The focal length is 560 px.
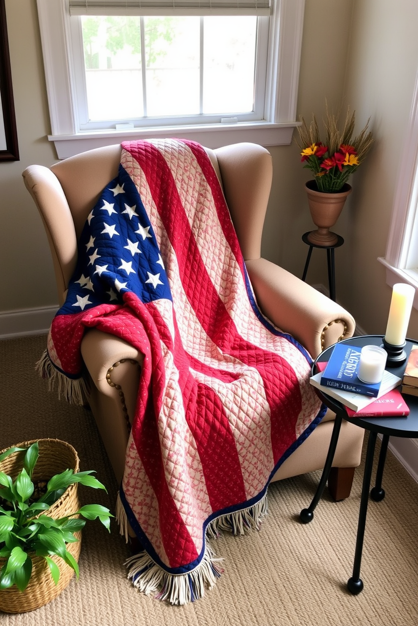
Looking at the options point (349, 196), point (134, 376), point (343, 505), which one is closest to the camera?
point (134, 376)

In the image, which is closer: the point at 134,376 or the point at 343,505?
the point at 134,376

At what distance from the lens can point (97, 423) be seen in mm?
1918

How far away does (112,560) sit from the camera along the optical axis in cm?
162

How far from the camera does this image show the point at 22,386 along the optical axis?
2.34 meters

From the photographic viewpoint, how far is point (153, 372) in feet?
4.93

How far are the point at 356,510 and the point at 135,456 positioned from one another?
76cm

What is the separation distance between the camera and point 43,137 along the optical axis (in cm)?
233

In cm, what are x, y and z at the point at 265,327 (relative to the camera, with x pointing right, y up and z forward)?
(19, -5, 189)

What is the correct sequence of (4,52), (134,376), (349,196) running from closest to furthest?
(134,376) < (4,52) < (349,196)

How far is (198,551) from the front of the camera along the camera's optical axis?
4.99 ft

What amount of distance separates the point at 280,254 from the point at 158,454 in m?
1.56

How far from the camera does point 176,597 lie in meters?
1.51

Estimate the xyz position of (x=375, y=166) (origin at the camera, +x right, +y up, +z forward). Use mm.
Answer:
(676, 597, 2289)

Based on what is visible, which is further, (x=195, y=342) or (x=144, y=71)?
(x=144, y=71)

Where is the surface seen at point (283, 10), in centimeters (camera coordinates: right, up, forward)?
(31, 126, 234)

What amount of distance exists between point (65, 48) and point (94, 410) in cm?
141

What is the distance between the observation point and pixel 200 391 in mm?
1563

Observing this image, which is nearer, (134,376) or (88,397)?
(134,376)

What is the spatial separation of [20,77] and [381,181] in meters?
1.48

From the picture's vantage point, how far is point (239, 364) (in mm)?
1728

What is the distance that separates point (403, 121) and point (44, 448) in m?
1.67

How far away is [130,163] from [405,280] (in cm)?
106
